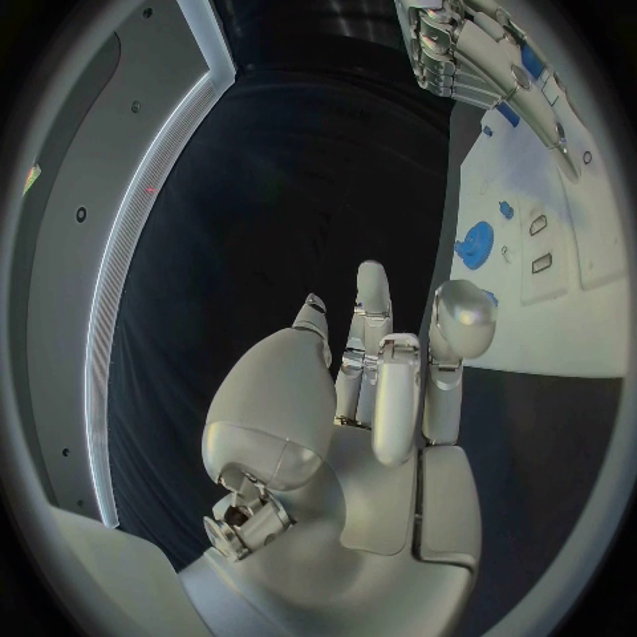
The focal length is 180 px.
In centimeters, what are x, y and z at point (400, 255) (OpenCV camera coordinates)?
(28.5, -18.5, 59.9)

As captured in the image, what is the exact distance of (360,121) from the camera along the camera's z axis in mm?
664

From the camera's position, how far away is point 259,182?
0.720 meters

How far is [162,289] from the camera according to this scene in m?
0.767

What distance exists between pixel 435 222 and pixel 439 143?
39.7cm

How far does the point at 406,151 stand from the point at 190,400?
133.1 cm

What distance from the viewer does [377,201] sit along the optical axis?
0.628 meters

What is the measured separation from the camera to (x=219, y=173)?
78.0cm

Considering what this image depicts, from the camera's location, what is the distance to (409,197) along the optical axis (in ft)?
2.001

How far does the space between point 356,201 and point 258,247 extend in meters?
0.418

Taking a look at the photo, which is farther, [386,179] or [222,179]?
[222,179]

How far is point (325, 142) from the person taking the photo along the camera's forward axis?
68.2 cm

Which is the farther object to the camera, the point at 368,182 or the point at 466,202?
the point at 368,182

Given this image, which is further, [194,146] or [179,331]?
[194,146]

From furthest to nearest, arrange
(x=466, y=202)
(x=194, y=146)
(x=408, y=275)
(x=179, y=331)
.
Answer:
(x=194, y=146), (x=179, y=331), (x=408, y=275), (x=466, y=202)

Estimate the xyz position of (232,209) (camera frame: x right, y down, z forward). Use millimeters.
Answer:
(-413, -415, 730)

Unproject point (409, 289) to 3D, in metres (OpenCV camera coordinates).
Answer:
(0.308, -0.082, 0.583)

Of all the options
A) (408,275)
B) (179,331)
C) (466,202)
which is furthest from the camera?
(179,331)

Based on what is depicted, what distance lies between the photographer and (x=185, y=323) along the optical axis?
28.08 inches

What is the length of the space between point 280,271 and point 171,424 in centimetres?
83.0

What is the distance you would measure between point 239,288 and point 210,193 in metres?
0.526

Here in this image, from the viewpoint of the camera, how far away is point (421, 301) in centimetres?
57.1

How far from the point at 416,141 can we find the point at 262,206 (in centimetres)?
76.1
